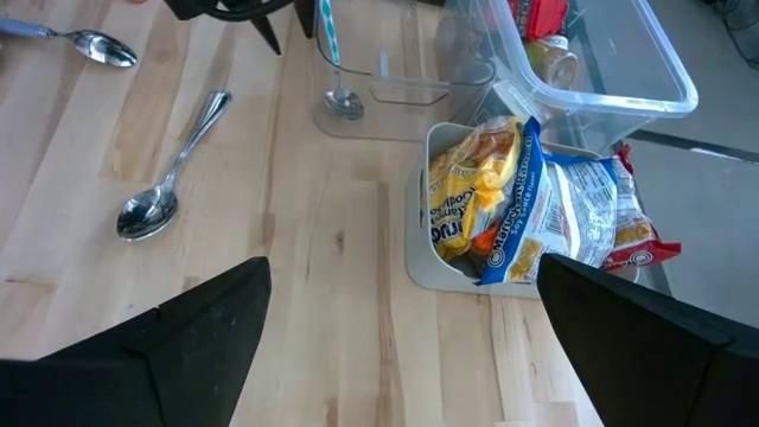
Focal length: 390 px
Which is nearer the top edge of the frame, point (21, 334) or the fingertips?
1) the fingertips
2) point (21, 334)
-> 1
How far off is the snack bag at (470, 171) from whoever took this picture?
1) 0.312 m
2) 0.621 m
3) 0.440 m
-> 1
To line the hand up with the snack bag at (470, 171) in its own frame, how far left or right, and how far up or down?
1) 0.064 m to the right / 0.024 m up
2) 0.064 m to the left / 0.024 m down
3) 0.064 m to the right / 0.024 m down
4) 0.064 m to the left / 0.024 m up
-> 3
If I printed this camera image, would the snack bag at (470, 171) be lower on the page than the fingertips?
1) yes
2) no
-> 2
